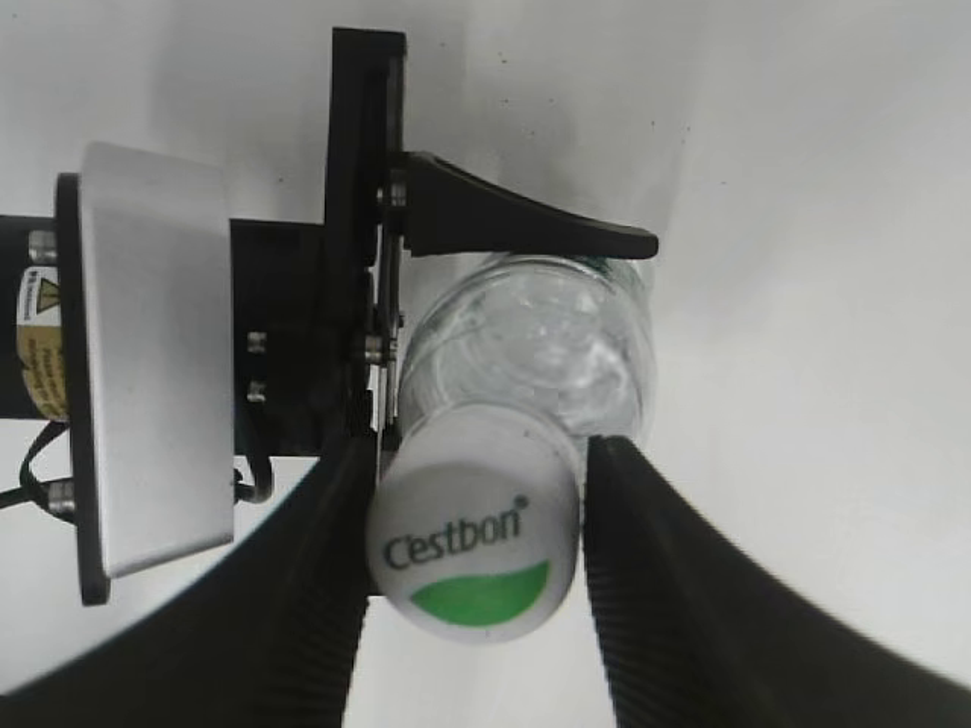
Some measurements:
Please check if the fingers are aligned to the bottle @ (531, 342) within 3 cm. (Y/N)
Y

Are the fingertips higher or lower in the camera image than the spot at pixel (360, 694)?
higher

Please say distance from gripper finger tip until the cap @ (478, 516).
2.1 cm

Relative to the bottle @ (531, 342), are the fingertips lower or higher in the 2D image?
lower

